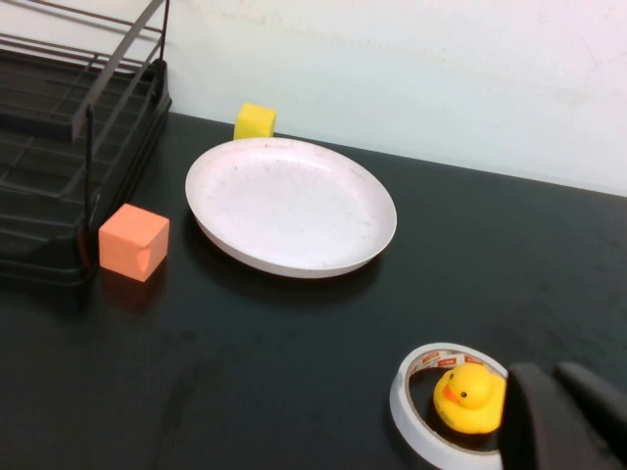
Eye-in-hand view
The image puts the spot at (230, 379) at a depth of sixteen inches.
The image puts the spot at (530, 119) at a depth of twenty-seven inches.
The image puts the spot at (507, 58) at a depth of twenty-five inches.
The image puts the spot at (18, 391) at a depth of fourteen inches.
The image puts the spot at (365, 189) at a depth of twenty-three inches.
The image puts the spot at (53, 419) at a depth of fourteen inches.
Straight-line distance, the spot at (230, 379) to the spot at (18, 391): five inches.
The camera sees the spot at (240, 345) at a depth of seventeen inches.
